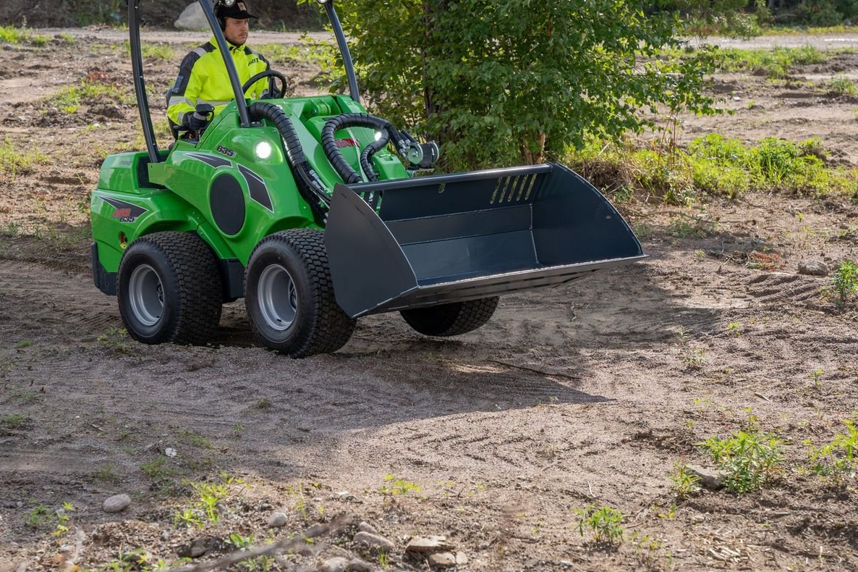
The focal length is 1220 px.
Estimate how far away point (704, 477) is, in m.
5.215
